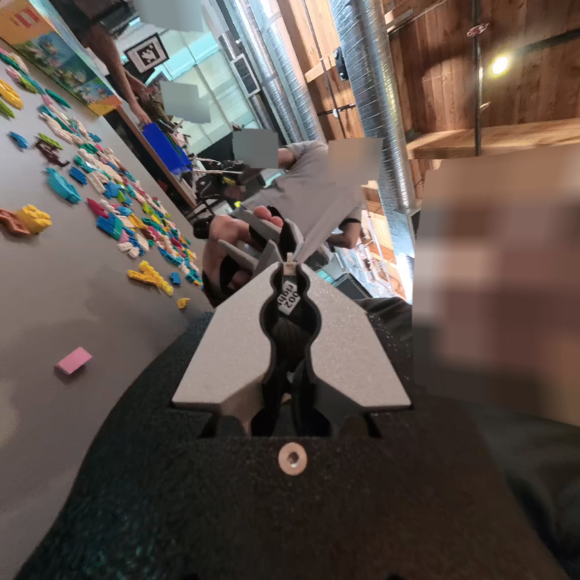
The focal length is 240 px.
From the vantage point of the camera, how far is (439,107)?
110.04 inches

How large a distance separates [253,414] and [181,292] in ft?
0.993

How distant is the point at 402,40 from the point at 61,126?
148.70 inches

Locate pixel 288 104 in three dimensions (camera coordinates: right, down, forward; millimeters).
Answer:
(-33, -3639, 4762)

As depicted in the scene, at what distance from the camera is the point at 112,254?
237 millimetres

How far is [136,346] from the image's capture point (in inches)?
7.37

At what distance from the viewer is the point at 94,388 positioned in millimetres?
135

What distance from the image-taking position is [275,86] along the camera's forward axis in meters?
4.567

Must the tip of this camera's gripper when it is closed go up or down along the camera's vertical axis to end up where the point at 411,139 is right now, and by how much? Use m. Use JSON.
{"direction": "up", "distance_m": 1.989}

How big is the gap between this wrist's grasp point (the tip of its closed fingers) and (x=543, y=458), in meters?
0.293

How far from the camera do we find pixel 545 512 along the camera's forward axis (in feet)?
0.629

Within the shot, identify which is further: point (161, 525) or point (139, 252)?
point (139, 252)

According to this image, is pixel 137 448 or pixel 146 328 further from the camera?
pixel 146 328

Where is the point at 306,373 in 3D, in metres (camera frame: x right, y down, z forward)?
(0.026, 0.133, 0.388)

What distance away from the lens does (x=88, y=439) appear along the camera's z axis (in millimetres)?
116

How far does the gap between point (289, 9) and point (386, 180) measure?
3.562 m

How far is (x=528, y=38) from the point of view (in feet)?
6.167

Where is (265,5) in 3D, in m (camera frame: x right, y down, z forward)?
(-0.349, -4.076, 3.491)

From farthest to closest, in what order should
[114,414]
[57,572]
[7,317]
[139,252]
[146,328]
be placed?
[139,252] → [146,328] → [7,317] → [114,414] → [57,572]

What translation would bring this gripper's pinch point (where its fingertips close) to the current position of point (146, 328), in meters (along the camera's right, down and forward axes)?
(-0.126, 0.049, 0.061)

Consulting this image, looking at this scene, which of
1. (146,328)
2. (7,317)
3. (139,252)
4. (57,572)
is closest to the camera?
(57,572)

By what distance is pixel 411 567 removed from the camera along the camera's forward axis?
0.123 feet

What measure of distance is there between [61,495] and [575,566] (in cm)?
32.3

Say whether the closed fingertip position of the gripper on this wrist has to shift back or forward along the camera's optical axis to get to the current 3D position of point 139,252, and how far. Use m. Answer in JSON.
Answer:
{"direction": "forward", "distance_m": 0.135}

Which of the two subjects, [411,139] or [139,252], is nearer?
[139,252]

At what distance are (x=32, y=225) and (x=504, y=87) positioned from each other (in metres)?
3.415
